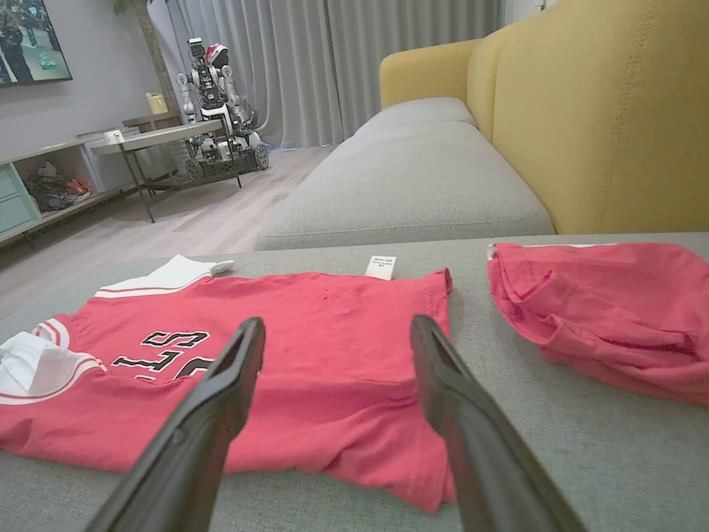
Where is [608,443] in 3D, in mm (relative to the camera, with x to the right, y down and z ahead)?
(141, 99, 208)

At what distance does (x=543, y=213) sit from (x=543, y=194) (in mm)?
89

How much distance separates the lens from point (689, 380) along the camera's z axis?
0.651ft

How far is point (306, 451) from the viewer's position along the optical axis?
0.201 m

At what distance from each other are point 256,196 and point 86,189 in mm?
1135

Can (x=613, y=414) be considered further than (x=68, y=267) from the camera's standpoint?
No

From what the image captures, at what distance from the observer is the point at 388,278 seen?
37.8 cm

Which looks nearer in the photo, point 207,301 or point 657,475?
point 657,475

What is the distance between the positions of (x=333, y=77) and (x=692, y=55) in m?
3.340

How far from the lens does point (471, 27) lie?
2.990m

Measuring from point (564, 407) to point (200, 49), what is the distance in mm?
3136

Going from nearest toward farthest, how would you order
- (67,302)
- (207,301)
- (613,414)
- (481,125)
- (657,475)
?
(657,475), (613,414), (207,301), (67,302), (481,125)

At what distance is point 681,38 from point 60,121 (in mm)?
3152

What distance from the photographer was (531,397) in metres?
0.238

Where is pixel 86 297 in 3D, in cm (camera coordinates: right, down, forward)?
(-36.7, 4.4, 47.7)

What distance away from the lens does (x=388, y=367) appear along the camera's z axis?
0.265 m

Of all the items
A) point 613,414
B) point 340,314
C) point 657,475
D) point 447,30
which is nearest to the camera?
point 657,475

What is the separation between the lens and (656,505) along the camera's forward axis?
18.1cm

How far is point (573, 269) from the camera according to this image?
0.917 ft

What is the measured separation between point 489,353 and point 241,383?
0.228 metres

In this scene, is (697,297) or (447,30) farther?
(447,30)

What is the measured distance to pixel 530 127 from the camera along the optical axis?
2.809 feet

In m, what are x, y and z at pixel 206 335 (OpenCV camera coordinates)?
(-0.141, 0.067, 0.343)
